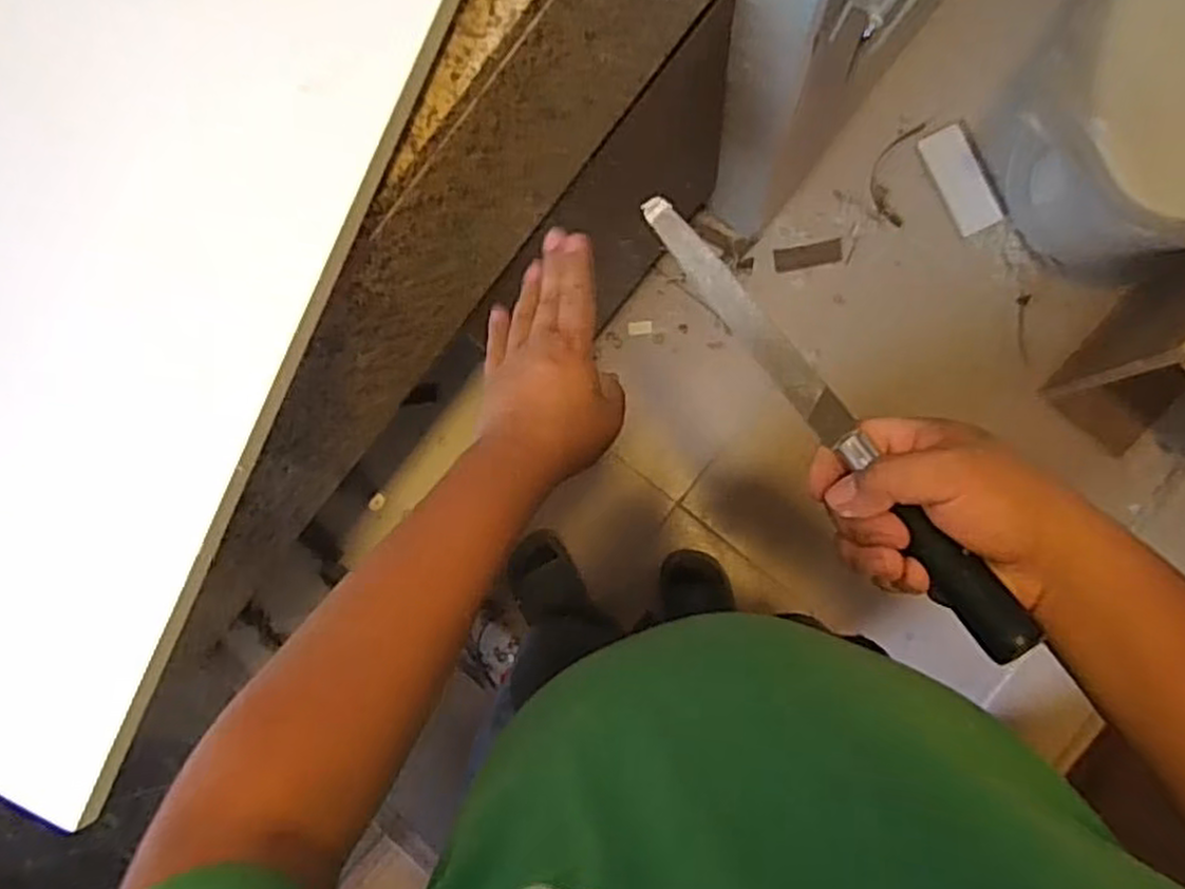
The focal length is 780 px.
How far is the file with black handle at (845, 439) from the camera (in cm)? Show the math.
Opposite edges: (641, 210), (1024, 656)
Real size: about 31.3 cm
Size in pixels = sqrt((1024 - 641)^2 + (656 - 210)^2) = 588 px
Depth = focal length * real size / size in pixels = 780 * 31.3 / 588 = 41.5 cm
